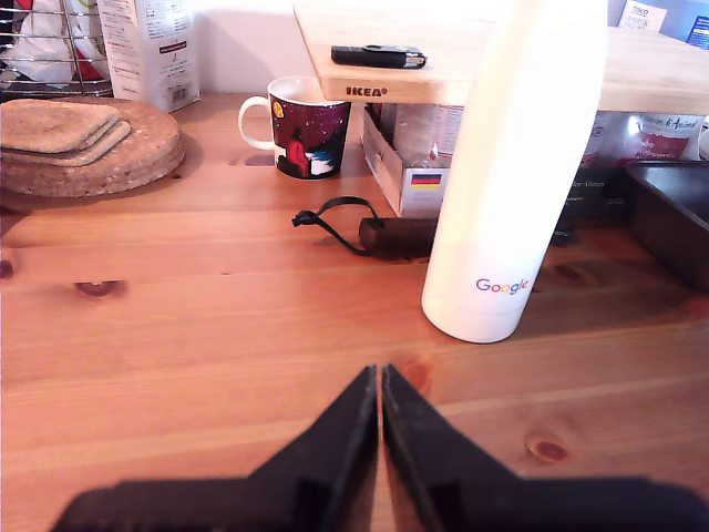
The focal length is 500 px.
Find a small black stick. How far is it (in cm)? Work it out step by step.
Pixel: (378, 55)
Endpoints: (331, 54), (425, 58)
Size in the image = sqrt((425 - 331)^2 + (58 - 54)^2) = 94 px
Real size: about 7.0 cm
Depth = focal length * real size / size in the image = 500 * 7.0 / 94 = 37.2 cm
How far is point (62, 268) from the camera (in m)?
0.367
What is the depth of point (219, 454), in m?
0.259
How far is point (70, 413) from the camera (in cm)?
27.0
